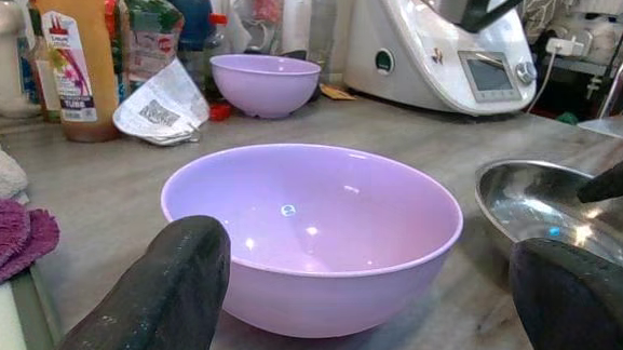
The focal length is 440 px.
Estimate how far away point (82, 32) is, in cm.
38.1
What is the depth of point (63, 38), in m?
0.377
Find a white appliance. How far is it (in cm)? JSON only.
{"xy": [409, 57], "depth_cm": 62.7}
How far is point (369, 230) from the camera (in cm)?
26.4
